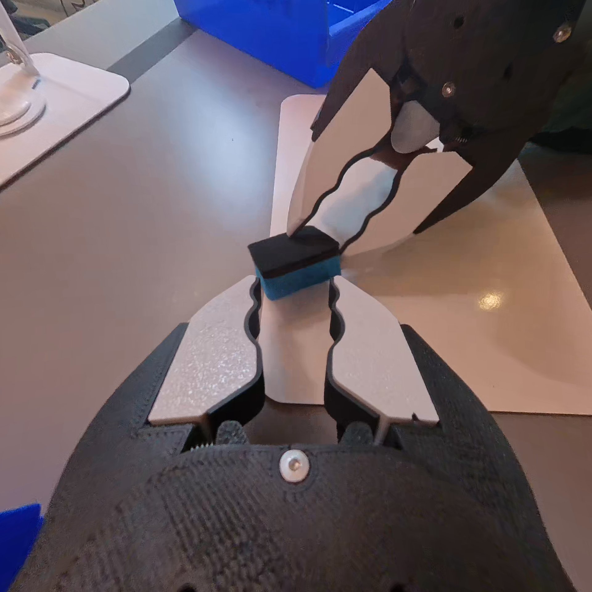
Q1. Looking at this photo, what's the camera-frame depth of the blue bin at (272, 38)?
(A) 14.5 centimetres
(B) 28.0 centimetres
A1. B

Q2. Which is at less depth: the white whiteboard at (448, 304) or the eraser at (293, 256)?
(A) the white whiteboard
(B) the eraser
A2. B

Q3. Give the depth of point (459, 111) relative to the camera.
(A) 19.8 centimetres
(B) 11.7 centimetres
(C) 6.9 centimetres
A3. B

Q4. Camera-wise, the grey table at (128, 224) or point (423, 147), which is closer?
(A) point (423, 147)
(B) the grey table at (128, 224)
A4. A

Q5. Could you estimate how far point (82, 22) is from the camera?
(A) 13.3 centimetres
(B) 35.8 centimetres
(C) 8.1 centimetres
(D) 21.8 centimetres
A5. B

